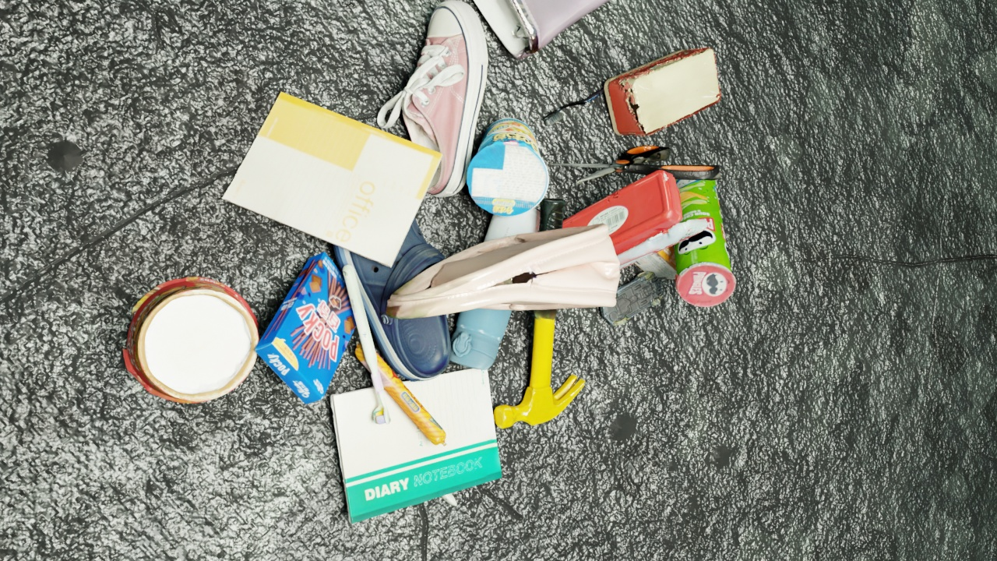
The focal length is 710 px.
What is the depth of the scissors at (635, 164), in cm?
96.0
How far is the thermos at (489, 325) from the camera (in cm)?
90.9
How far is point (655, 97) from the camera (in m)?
0.98
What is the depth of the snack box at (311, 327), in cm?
77.5
